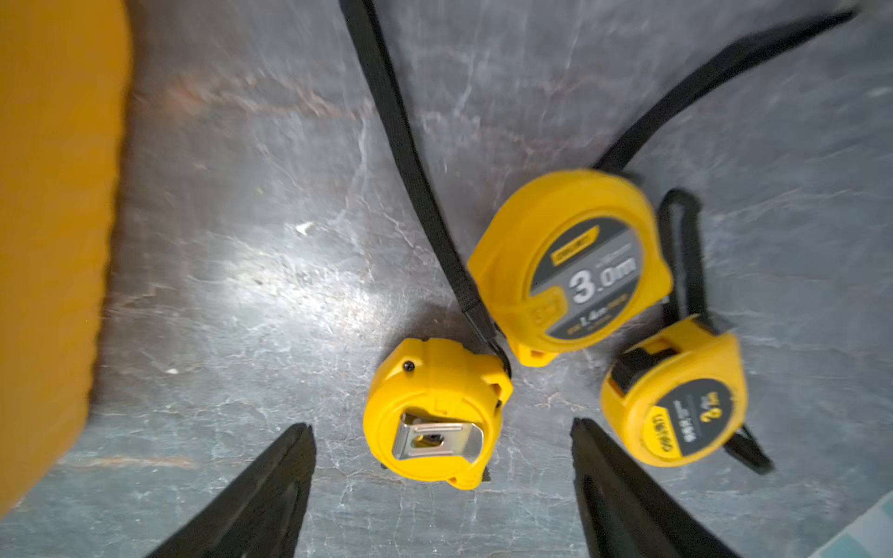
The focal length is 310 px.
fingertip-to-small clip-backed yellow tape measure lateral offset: left 0.1 inches
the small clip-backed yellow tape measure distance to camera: 4.9 inches
